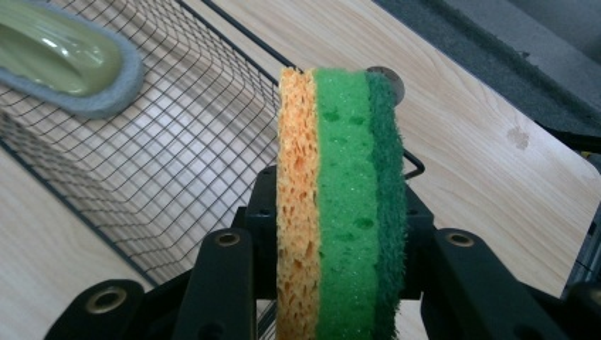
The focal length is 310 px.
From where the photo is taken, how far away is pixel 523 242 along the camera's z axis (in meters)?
0.288

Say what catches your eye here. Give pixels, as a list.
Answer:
- sponge (342, 206)

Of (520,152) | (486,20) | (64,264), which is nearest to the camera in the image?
(64,264)

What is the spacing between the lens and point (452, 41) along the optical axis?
112.9 centimetres

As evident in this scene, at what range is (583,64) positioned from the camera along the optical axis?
117.8 centimetres

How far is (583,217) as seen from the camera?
0.305 meters

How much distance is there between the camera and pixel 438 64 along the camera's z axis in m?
0.333

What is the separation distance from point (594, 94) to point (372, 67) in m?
1.326

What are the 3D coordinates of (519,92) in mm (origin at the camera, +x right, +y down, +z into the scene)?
(793, -278, 1104)

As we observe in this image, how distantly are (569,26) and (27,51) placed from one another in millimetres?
1687

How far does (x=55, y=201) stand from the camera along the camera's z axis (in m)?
0.244

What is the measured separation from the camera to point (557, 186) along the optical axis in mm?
310

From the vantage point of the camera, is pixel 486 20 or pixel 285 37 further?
pixel 486 20

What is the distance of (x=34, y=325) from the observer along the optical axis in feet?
0.723

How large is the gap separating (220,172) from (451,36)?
1.182m

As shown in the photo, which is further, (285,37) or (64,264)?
(285,37)

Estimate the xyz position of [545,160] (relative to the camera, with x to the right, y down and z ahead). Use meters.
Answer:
(0.254, -0.009, 0.317)

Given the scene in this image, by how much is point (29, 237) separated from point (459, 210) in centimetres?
36.3
